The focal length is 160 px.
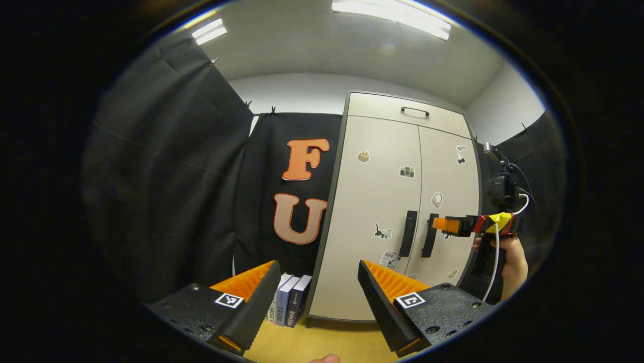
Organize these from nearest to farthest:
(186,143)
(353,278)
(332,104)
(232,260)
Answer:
(353,278), (186,143), (232,260), (332,104)

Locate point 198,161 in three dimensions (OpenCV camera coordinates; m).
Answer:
(-0.608, -0.129, 0.627)

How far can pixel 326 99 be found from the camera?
1.69m

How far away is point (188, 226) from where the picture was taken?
55.0cm

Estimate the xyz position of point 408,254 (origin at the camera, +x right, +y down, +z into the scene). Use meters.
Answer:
(0.234, 0.213, 0.346)

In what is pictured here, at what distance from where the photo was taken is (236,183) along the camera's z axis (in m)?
0.92

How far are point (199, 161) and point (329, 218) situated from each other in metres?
0.70

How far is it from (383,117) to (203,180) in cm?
88.1

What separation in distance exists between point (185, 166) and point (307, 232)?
802 mm

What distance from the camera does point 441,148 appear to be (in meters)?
0.44

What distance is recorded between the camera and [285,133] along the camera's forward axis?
42.57 inches

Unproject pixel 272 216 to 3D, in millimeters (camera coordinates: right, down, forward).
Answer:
(-315, 235, 992)

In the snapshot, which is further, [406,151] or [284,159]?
[284,159]

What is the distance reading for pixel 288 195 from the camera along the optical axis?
99.5cm

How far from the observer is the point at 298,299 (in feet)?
1.34

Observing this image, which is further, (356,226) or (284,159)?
(284,159)

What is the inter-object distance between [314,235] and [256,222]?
0.39m

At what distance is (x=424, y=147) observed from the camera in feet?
1.47

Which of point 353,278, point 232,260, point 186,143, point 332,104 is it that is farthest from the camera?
point 332,104

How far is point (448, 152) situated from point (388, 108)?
11.54 inches

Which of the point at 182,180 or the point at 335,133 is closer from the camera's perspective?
the point at 182,180

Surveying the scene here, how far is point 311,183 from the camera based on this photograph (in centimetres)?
100.4

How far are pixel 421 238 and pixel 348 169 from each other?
12.83 inches
